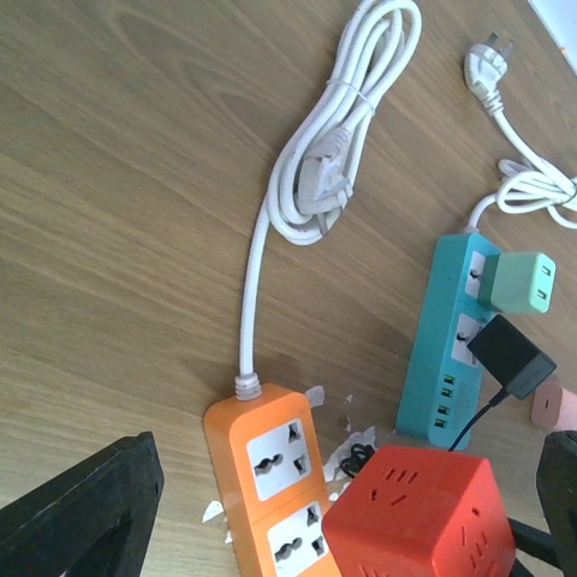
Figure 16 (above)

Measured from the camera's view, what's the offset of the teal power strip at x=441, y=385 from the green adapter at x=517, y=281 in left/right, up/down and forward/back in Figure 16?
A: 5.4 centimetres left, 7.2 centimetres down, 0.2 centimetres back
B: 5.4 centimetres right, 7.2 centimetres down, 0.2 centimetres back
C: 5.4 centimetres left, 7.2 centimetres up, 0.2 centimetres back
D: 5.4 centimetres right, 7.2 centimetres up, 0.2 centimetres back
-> A: 5.4 centimetres left, 7.2 centimetres down, 0.2 centimetres back
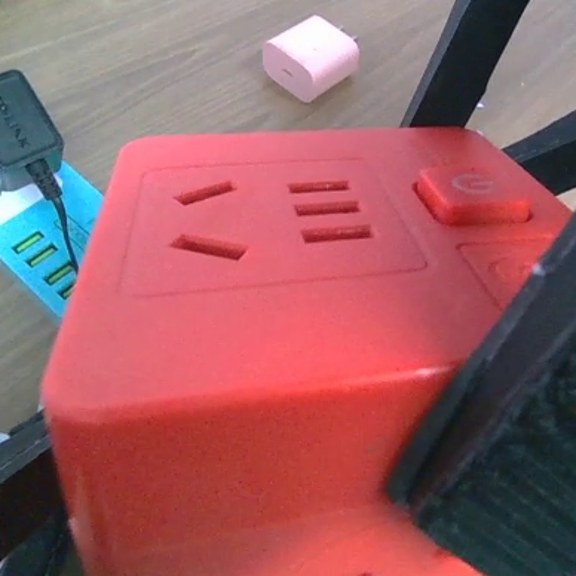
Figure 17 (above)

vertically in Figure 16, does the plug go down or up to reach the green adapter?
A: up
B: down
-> B: down
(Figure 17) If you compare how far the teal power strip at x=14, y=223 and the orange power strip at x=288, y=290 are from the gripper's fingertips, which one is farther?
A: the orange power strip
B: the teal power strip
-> B: the teal power strip
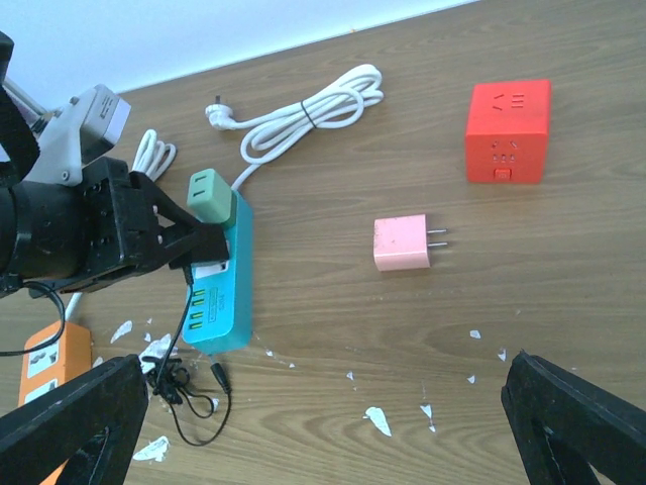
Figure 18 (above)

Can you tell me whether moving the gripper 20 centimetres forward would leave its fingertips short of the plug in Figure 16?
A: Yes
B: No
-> A: Yes
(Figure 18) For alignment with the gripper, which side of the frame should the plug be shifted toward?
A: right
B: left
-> B: left
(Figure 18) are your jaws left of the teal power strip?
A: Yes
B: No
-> B: No
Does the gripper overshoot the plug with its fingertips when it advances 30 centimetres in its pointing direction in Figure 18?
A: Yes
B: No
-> A: Yes
